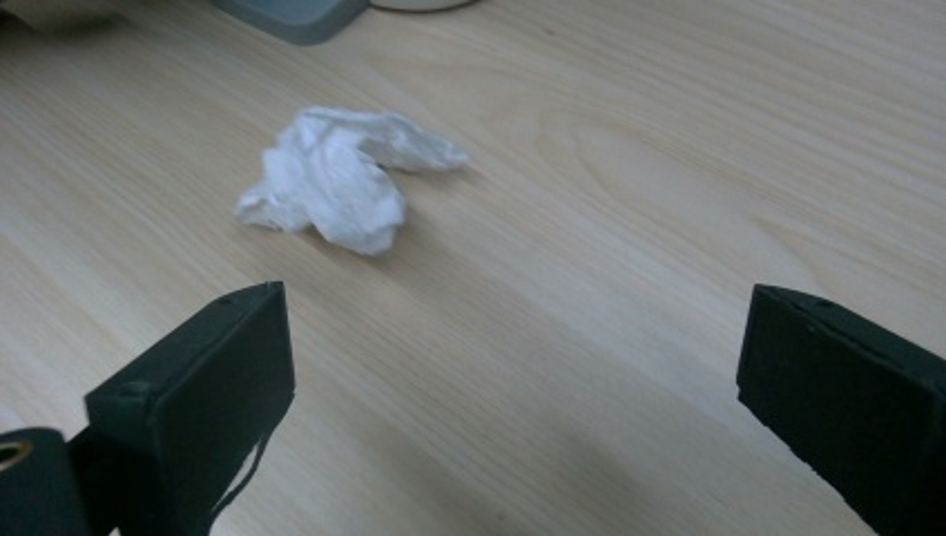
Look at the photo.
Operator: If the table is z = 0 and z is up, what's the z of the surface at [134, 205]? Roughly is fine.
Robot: 0 centimetres
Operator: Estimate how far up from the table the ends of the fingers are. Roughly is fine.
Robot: 3 centimetres
